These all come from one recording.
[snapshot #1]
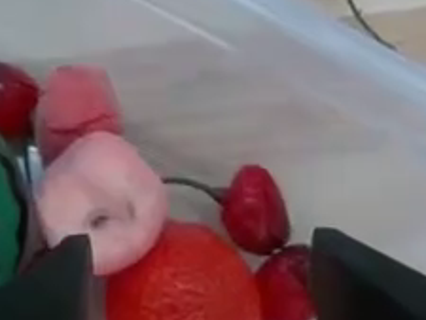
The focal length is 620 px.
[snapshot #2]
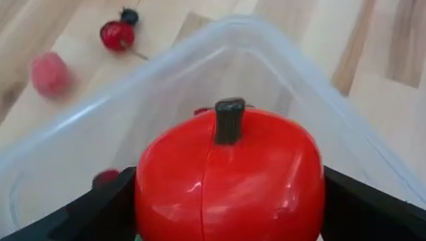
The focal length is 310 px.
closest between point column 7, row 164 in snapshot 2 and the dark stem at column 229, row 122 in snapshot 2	The dark stem at column 229, row 122 in snapshot 2
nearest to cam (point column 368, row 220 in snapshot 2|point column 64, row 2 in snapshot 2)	Point column 368, row 220 in snapshot 2
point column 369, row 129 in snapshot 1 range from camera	21.5 centimeters
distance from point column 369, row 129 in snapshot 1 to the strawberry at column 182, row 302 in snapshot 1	10.3 centimeters
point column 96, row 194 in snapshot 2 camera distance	8.0 centimeters
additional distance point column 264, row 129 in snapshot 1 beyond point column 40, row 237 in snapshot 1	6.3 centimeters
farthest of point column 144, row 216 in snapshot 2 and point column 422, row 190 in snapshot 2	Point column 422, row 190 in snapshot 2
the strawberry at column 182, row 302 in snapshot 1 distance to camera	14.2 centimeters
